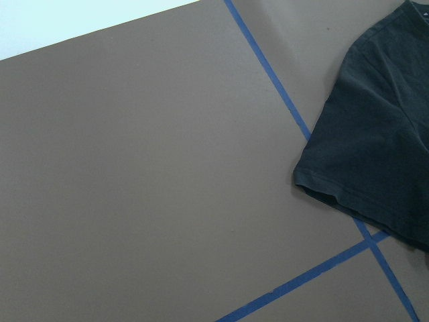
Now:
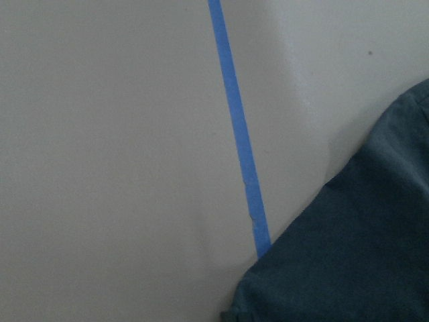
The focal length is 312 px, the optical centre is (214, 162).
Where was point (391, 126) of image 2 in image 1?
[348, 65]
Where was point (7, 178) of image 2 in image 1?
[179, 137]
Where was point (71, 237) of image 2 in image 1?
[221, 155]
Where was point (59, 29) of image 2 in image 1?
[165, 57]
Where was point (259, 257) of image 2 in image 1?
[307, 141]
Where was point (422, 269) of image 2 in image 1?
[378, 126]
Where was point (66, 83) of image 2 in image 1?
[183, 85]
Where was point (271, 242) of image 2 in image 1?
[310, 132]
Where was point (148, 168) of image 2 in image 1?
[242, 115]
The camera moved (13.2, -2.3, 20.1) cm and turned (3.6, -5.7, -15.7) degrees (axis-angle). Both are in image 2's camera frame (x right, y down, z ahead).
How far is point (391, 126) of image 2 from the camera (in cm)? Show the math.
Match in image 1: (348, 65)
Lens distortion: small
Corrected for the turn = (348, 65) rotated by (-3.6, 5.7, 15.7) degrees = (404, 127)
Parallax in x = 404 - 391 = 13 px
Pixels from centre = 404 - 214 = 190 px
Depth = (focal length * move right - pixels from centre * move ahead) / parallax = (312 * 13.2 - 190 * 20.1) / 13 = (4118.4 - 3819) / 13 = 299.4 / 13 = 23.0 cm
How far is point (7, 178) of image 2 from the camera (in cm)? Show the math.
Match in image 1: (179, 137)
Lens distortion: small
Corrected for the turn = (179, 137) rotated by (-3.6, 5.7, 15.7) degrees = (215, 152)
Parallax in x = 215 - 7 = 208 px
Pixels from centre = 215 - 214 = 1 px
Depth = (focal length * move right - pixels from centre * move ahead) / parallax = (312 * 13.2 - 1 * 20.1) / 208 = (4118.4 - 20.1) / 208 = 4098.3 / 208 = 19.7 cm
